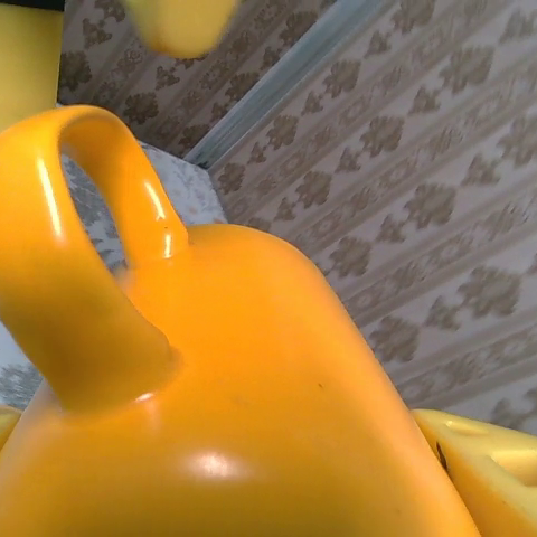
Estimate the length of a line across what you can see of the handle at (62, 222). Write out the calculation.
True size ≈ 3.8 cm
Opposite edges: (12, 127), (152, 390)
Apparent size = √((152 − 12)² + (390 − 127)²) = 298 px
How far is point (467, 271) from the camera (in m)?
0.562
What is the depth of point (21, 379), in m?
0.377
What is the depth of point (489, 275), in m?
0.545
